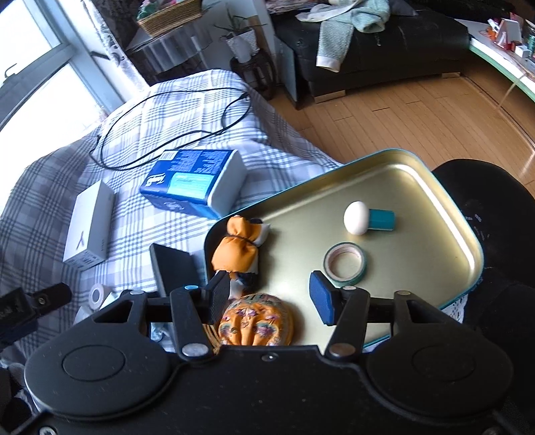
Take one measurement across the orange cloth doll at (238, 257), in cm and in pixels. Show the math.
True size ≈ 5.3 cm
Edges: (214, 252), (258, 262)
Apparent size = √((258 − 214)² + (262 − 252)²) = 45 px
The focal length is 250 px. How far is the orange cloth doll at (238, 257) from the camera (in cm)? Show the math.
Depth = focal length × true size ÷ apparent size = 250 × 5.3 ÷ 45 = 29.4 cm
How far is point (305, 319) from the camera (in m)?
0.257
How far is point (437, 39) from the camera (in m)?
0.738
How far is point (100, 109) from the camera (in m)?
1.086
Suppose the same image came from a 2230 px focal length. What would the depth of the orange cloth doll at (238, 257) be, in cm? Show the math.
Depth = focal length × true size ÷ apparent size = 2230 × 5.3 ÷ 45 = 262.6 cm
